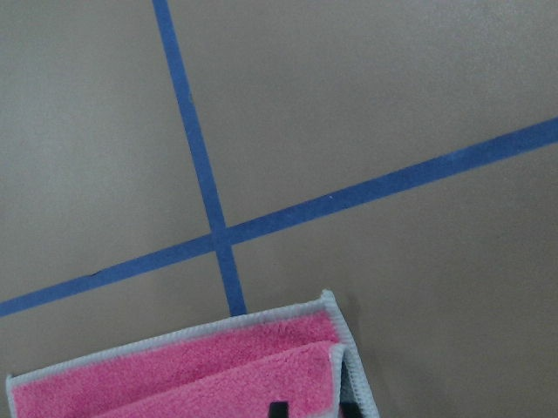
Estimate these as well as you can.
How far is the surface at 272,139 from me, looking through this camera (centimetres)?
The camera is 21.6 cm from the surface at 272,139.
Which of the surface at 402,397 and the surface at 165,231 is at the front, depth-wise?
That would be the surface at 402,397.
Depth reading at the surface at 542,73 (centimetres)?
It's about 17.1 cm away.
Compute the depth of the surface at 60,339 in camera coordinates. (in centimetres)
Around 26.4 cm.
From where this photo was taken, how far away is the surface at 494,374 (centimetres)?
17.2 cm from the camera.
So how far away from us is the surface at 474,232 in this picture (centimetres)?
17.8 cm.
